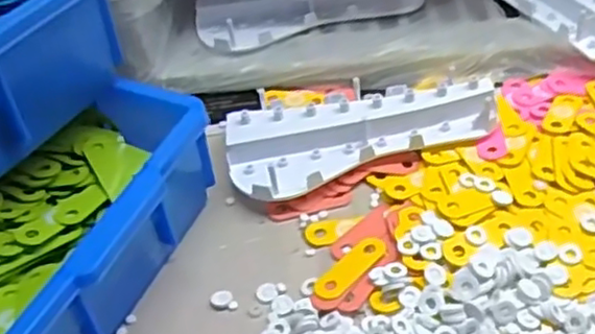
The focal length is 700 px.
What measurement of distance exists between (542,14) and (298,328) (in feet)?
1.300

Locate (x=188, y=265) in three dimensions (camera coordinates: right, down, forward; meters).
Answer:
(-0.083, 0.075, 0.537)

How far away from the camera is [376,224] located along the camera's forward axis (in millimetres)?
540

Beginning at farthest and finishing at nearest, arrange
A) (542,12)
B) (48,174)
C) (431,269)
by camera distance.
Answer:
(542,12) → (48,174) → (431,269)

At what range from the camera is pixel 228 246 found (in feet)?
1.788

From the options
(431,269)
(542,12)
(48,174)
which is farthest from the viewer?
(542,12)

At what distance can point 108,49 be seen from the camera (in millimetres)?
524

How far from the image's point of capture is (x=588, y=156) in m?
0.561

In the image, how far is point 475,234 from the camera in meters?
0.508

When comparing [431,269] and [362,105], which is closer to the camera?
[431,269]

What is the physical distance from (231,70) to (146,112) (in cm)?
15.2

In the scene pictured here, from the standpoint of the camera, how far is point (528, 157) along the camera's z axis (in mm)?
569

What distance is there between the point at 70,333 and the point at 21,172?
0.141 m

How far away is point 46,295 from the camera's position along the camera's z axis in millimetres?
411

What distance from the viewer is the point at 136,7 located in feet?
2.009

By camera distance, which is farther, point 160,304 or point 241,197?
point 241,197

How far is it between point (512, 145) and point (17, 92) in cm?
38.1

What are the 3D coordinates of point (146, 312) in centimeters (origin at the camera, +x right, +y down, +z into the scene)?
(-10.9, 10.5, 50.9)

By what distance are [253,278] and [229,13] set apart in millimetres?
297

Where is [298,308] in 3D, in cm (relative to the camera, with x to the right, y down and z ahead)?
(0.0, 9.9, 49.3)

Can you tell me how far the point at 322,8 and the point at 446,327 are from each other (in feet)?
1.183

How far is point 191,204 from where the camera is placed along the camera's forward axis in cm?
55.2
